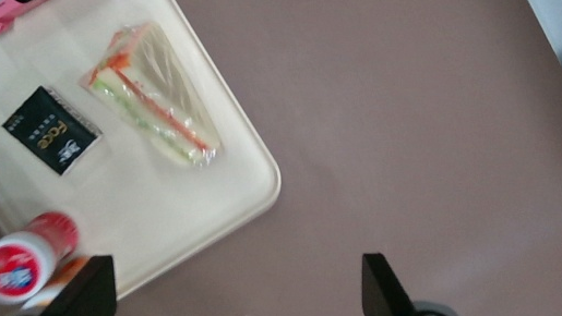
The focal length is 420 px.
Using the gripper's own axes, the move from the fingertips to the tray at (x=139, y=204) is 12.5 cm to the left, 7.5 cm down and 26.9 cm forward.
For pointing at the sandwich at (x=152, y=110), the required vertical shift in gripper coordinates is up.
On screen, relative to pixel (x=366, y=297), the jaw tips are higher.
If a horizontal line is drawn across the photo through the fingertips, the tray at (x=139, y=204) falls above it.
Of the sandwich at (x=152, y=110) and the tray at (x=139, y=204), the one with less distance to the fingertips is the sandwich.
